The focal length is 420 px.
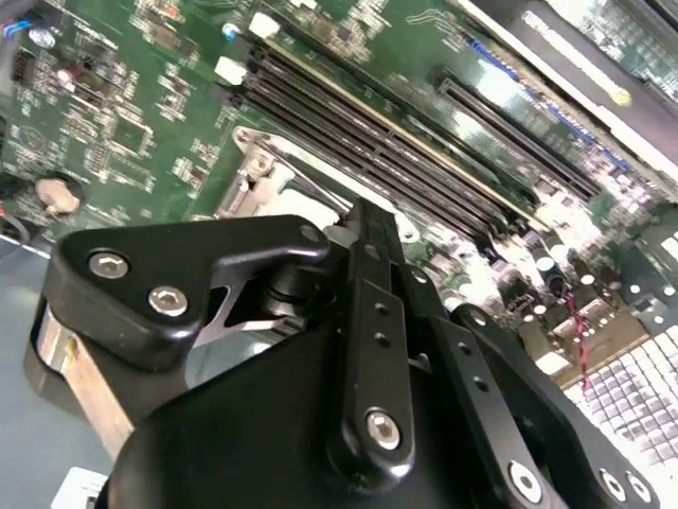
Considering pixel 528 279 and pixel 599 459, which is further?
pixel 528 279

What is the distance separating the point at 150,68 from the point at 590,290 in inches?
9.41

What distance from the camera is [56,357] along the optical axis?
0.249 ft

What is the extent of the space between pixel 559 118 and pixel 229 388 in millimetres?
176

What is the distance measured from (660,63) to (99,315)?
0.208 m

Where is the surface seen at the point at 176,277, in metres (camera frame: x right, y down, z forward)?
(-0.030, 0.005, 0.078)

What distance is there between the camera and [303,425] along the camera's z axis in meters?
0.066

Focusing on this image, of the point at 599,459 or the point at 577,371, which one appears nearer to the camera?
the point at 599,459

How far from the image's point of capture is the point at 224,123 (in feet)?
0.616

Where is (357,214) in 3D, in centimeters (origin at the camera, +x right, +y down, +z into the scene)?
(0.7, -1.3, 14.2)

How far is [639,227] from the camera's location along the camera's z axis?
0.681 ft

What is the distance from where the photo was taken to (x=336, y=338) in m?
0.087

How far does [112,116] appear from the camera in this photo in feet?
0.619

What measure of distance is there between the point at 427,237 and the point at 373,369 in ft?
0.502

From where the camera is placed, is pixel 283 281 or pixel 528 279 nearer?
pixel 283 281

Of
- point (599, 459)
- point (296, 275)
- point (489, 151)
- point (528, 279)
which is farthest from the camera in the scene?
point (528, 279)

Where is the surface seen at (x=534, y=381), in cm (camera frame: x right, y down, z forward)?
(4.7, 3.0, 9.9)

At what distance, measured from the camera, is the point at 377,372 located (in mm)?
73

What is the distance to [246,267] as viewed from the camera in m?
0.095

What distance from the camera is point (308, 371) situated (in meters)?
0.076

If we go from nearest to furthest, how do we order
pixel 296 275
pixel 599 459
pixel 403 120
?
pixel 599 459 → pixel 296 275 → pixel 403 120

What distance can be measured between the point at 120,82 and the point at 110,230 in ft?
0.431
